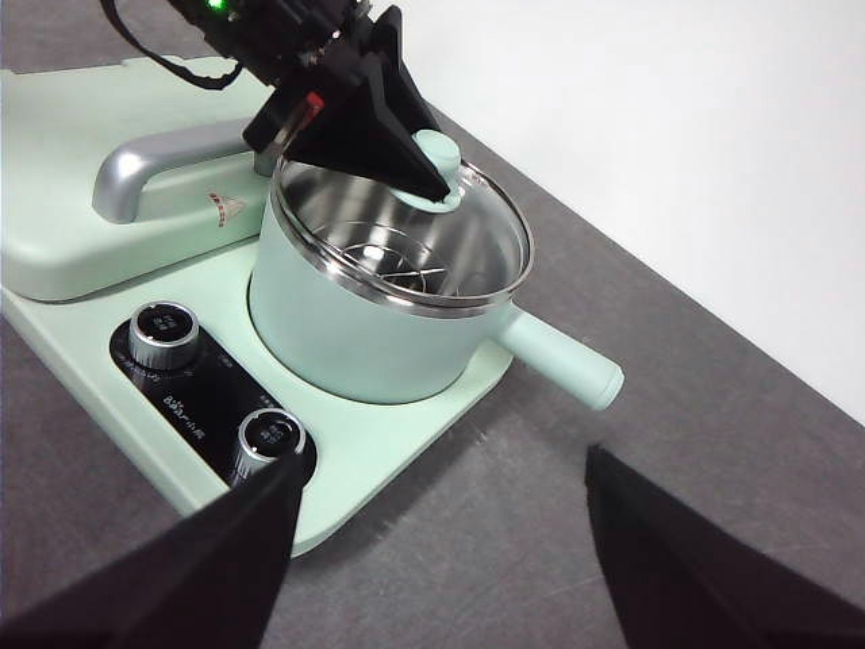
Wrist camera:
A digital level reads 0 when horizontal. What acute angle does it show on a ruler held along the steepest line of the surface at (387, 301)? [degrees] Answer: 81 deg.
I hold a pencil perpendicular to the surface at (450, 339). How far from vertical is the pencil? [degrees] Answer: 88 deg.
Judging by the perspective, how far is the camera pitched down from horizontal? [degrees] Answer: 41 deg.
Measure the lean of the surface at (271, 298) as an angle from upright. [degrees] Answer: 0 deg.
